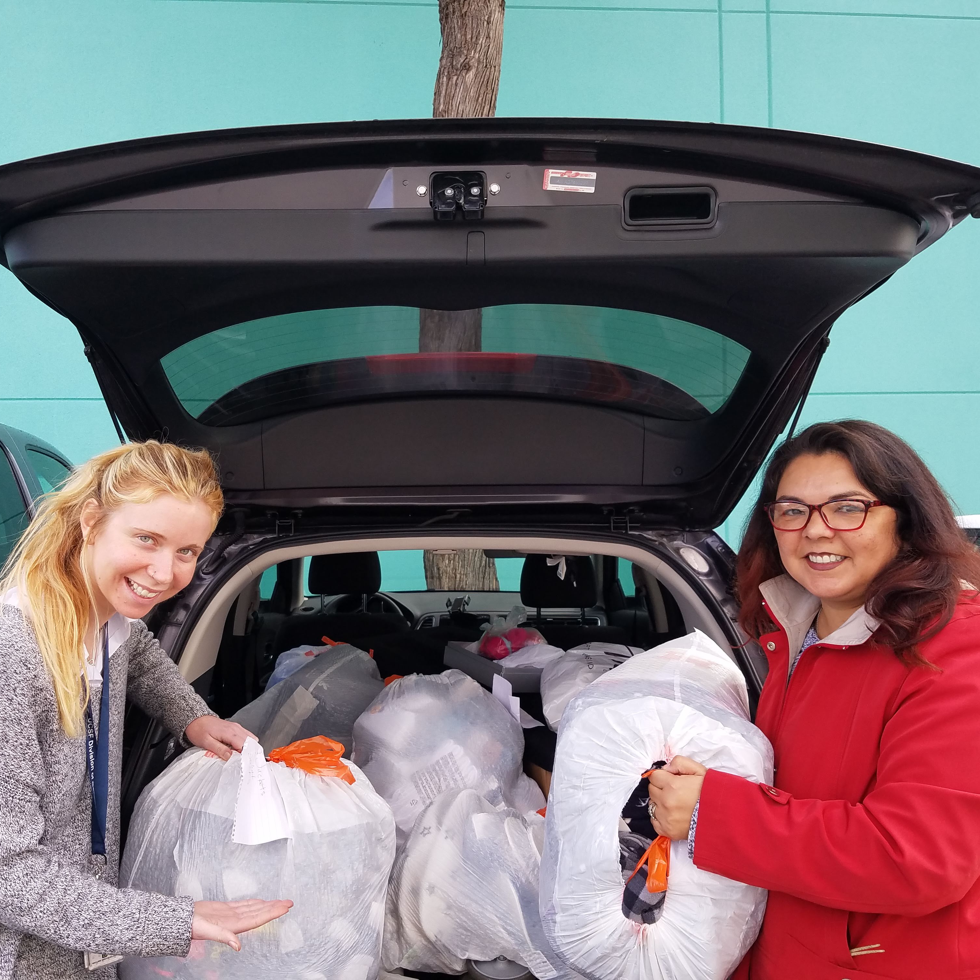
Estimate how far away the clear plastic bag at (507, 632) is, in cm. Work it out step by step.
Opposite edges: (477, 648), (526, 616)
True size ≈ 15.6 cm
Size in pixels = √((526 - 477)² + (648 - 616)²) = 59 px
Focal length ≈ 980 px
Depth = focal length × true size / size in pixels = 980 × 15.6 / 59 = 259.1 cm
